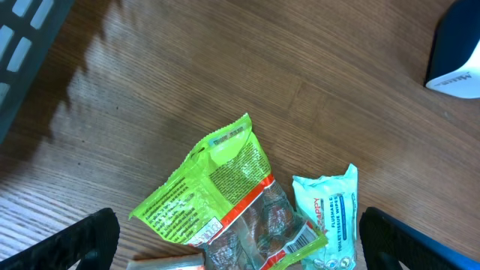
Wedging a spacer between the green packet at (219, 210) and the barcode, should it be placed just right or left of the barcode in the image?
left
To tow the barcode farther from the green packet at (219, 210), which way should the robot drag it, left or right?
right
